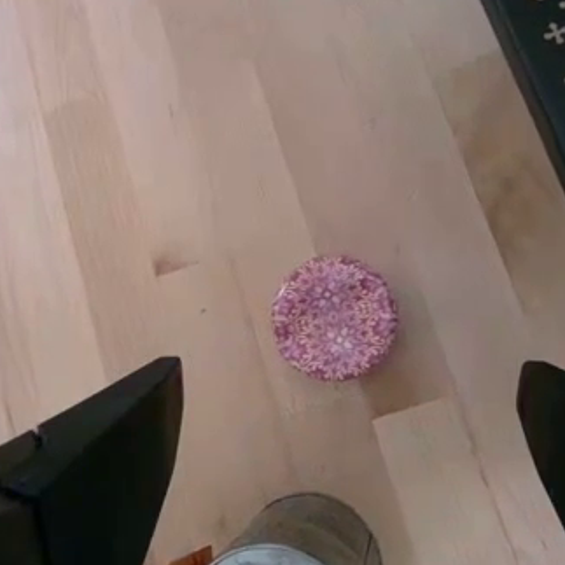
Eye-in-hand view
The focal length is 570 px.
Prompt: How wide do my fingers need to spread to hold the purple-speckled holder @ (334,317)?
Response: Somewhere near 59 mm.

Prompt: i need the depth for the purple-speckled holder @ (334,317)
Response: Estimated at 276 mm.

